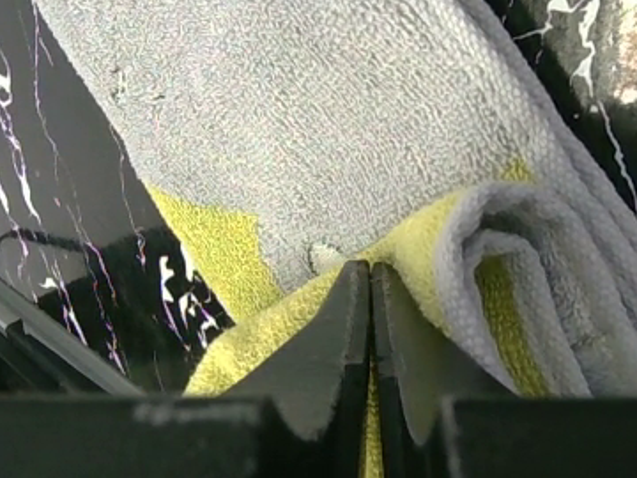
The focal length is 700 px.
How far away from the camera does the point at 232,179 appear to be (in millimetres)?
188

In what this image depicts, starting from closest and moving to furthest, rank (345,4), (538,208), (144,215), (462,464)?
(462,464), (538,208), (345,4), (144,215)

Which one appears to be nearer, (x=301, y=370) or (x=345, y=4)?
(x=301, y=370)

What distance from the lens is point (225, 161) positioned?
187mm

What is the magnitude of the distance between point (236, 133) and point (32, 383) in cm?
28.7

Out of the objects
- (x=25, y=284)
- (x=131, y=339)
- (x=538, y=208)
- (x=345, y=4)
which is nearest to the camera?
(x=538, y=208)

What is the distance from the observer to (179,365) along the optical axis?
0.901 feet

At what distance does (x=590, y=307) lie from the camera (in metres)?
0.120

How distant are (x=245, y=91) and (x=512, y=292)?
0.279ft

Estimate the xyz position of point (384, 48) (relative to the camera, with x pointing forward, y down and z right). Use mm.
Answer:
(136, -38, 13)

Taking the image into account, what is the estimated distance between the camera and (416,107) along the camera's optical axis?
13.6 cm

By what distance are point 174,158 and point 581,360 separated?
125 millimetres

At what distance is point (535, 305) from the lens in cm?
12.3

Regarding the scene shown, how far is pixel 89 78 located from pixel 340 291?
0.437 ft

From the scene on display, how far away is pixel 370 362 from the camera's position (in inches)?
3.89

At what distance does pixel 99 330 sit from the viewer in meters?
0.323

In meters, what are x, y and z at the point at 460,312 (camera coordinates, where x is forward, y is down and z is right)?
(0.119, 0.013, 0.025)

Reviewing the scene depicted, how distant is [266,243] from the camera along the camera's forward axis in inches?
7.47

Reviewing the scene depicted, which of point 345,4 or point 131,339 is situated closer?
point 345,4

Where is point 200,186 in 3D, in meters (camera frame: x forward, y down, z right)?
(0.198, -0.015, -0.033)

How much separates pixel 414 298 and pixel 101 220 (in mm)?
178

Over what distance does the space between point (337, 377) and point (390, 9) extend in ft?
0.252

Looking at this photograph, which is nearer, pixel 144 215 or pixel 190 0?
pixel 190 0
